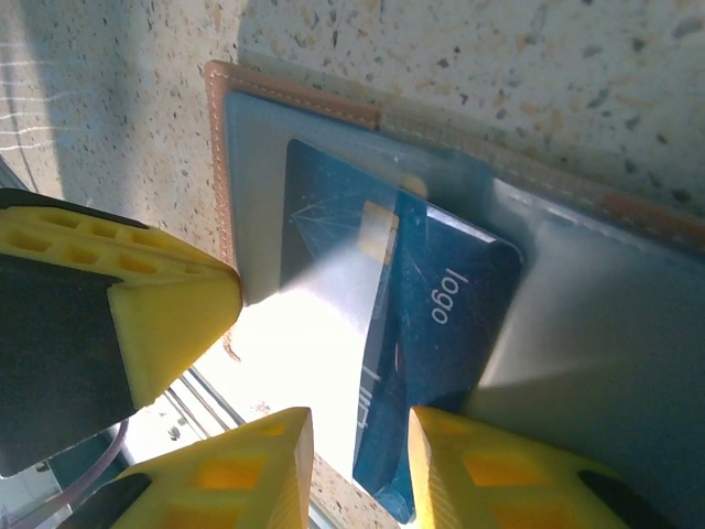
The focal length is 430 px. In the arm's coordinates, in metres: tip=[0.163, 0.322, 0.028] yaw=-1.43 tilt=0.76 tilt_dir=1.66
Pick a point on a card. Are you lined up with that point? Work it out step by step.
Card: at (441, 298)
Where the gripper would land if it went straight down: (387, 407)
Offset right in the picture: about 0.012 m
Offset up in the picture: about 0.034 m
Picture right, in the arm's axes = (cos(yaw), sin(yaw)) = (cos(-1.43), sin(-1.43)) = (0.140, -0.990)
Picture up, in the arm's axes = (-sin(yaw), cos(yaw)) = (0.990, 0.140)
Move = offset right * picture right + offset up * picture up = 0.012 * (0.140, -0.990) + 0.034 * (0.990, 0.140) = (0.035, -0.007) m
Goal = tip + move = (0.163, 0.322) + (0.035, -0.007) = (0.198, 0.315) m
Distance to move = sqrt(0.035^2 + (-0.007)^2) = 0.036 m
Lined up (within 0.02 m)? 0.036 >= 0.02, so no
